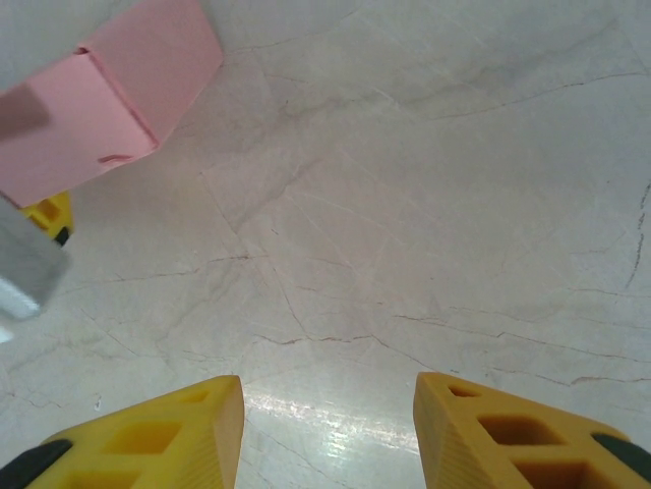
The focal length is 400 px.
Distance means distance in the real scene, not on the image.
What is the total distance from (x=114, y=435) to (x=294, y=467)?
0.183 meters

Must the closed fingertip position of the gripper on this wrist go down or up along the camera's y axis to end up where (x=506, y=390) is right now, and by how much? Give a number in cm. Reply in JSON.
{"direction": "down", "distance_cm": 3.2}

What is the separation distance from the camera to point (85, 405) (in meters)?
0.279

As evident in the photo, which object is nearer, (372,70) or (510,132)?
(510,132)

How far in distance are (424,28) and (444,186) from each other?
77 mm

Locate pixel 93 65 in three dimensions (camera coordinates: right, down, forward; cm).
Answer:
(-7.9, -6.2, 13.7)

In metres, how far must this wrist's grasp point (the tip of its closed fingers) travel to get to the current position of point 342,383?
0.125

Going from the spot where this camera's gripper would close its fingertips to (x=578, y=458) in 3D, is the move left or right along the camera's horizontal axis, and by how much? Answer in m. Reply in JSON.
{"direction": "right", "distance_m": 0.036}

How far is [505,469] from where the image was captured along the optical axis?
55mm

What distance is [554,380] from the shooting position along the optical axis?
0.576ft

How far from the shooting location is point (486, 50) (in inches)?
7.11

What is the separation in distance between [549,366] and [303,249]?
0.129 m

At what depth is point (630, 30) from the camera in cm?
16.2

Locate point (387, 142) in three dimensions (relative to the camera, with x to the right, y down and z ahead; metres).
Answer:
(0.033, -0.051, 0.198)

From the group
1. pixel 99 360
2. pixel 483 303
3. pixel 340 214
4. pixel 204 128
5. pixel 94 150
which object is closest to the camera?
pixel 94 150

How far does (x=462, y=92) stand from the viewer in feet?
0.607

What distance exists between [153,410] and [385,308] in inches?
5.62

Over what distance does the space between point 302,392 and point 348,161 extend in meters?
0.127

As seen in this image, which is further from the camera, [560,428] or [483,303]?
[483,303]

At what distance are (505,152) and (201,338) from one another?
0.638 ft

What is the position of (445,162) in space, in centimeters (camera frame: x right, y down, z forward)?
(5.9, -3.9, 18.9)

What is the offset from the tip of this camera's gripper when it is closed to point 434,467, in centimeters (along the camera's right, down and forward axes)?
(2.1, 0.8, -1.5)

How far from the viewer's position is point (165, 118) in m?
0.164

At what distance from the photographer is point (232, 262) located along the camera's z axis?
0.763ft

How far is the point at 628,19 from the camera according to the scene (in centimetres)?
16.2

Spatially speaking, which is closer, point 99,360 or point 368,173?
point 368,173

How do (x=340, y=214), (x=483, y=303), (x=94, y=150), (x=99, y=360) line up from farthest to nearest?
(x=99, y=360)
(x=340, y=214)
(x=483, y=303)
(x=94, y=150)
